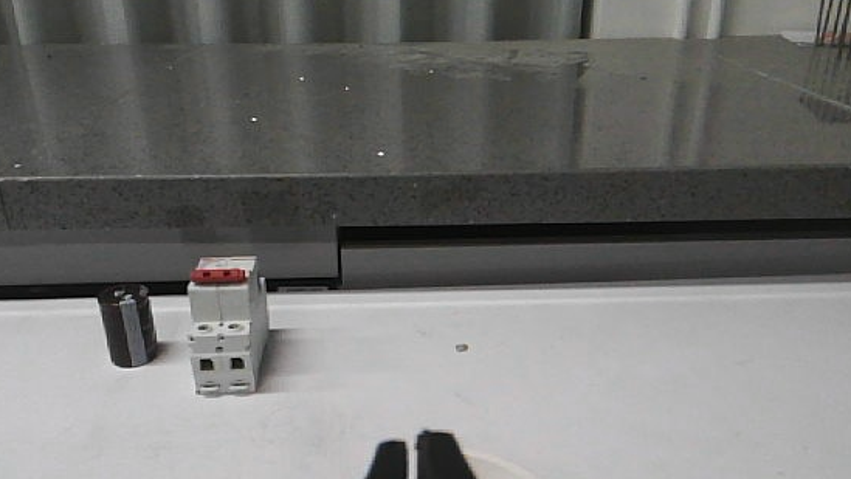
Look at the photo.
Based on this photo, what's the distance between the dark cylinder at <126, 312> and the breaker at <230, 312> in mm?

Approx. 72 mm.

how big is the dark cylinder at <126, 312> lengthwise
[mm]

Approx. 53 mm.

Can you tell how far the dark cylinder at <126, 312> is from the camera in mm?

Approx. 476 mm.

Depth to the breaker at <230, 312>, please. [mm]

Approx. 455 mm.

